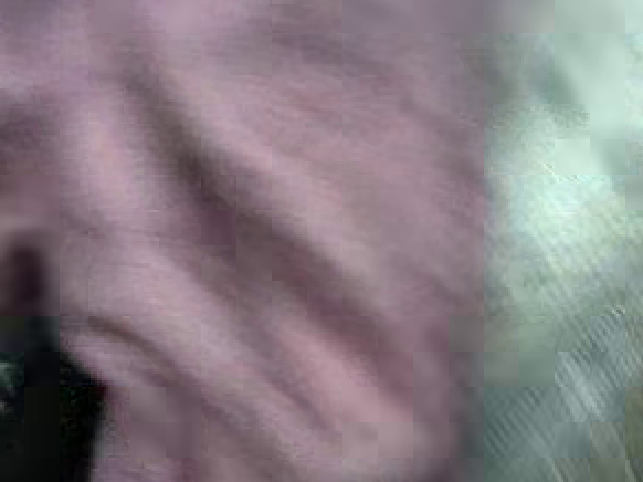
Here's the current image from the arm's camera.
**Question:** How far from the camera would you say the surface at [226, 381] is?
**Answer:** Close to 2.8 inches.

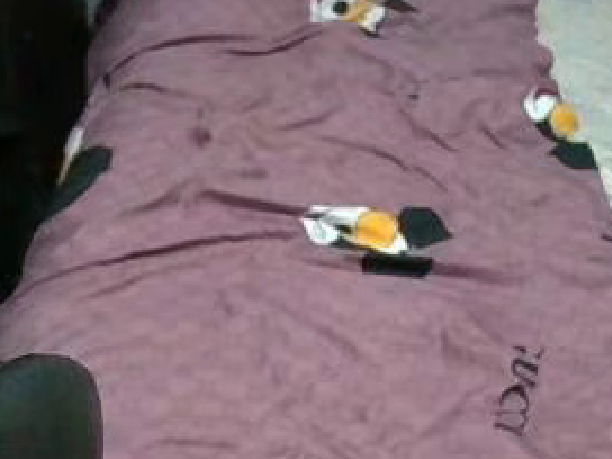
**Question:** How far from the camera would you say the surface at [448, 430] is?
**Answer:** Close to 22.4 inches.

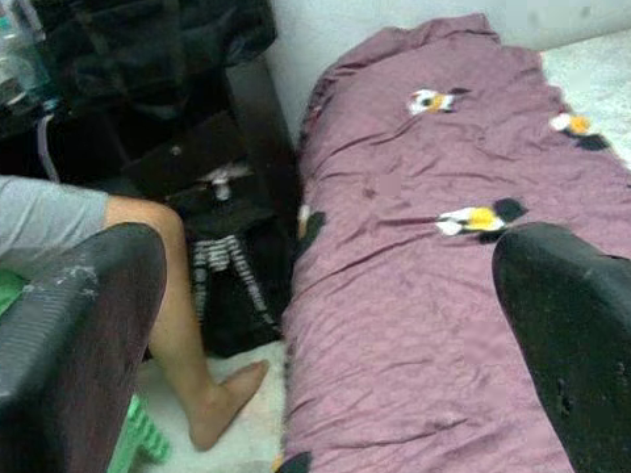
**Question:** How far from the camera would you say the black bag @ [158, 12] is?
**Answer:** Close to 38.1 inches.

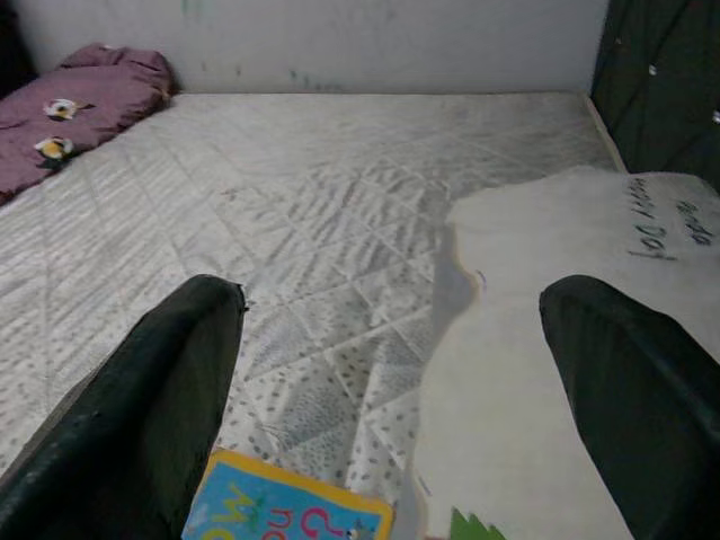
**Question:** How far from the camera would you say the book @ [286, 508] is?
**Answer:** Close to 15.9 inches.

